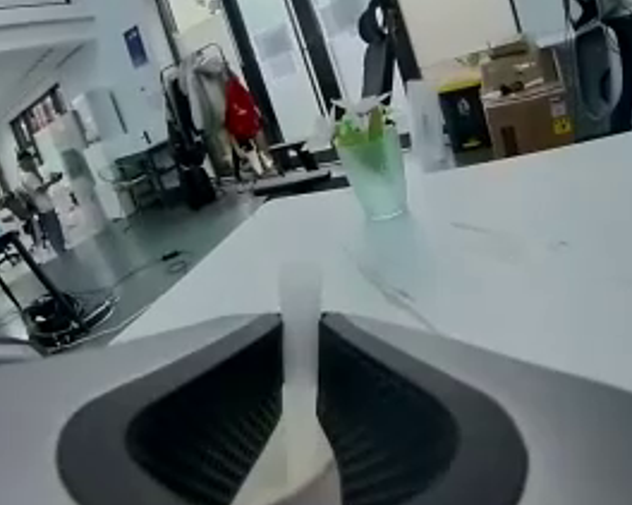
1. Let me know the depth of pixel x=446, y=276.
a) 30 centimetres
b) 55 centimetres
a) 30 centimetres
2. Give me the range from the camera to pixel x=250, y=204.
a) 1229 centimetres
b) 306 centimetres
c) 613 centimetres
b) 306 centimetres
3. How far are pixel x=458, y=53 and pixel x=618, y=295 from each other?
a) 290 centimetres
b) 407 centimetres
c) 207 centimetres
a) 290 centimetres
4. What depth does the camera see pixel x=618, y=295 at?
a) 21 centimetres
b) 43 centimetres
a) 21 centimetres
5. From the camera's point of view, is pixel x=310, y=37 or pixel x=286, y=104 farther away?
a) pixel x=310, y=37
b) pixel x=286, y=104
b) pixel x=286, y=104
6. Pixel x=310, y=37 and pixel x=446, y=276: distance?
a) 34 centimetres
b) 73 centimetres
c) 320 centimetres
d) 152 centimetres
c) 320 centimetres
